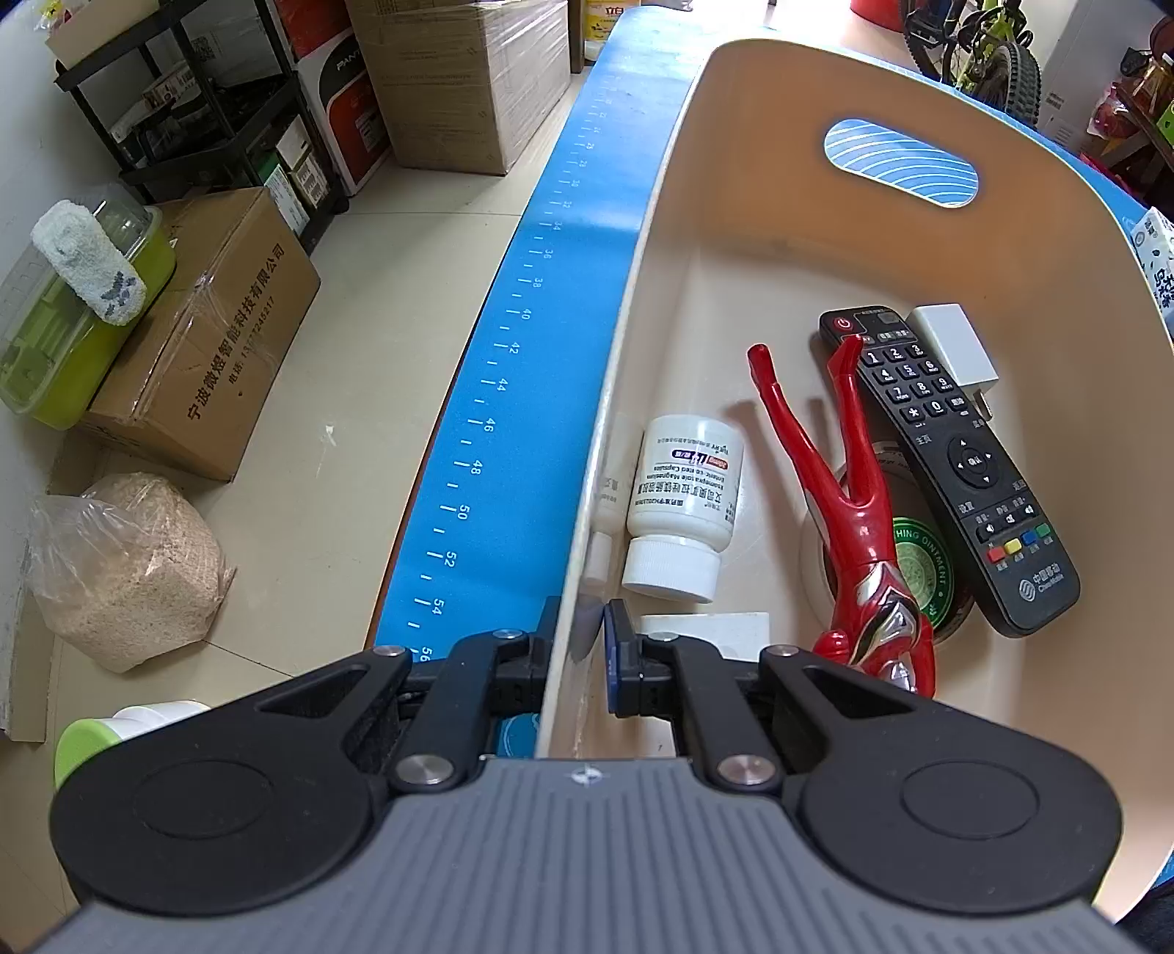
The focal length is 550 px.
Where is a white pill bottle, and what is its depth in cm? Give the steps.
Location: (683, 500)
Opposite edges: (670, 598), (695, 416)
Apparent size = √((695 - 670)² + (598 - 416)²) = 184 px
Physical size ≈ 6.4 cm
Depth = focal length × physical size / apparent size = 550 × 6.4 / 184 = 19.1 cm
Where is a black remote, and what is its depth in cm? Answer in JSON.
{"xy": [947, 463], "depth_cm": 18.1}
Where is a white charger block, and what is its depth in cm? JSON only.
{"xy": [954, 346], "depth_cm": 22.0}
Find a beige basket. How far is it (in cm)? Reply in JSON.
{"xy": [734, 147], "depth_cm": 20.8}
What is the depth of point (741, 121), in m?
0.195
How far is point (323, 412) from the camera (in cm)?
75.1
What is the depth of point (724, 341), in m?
0.245
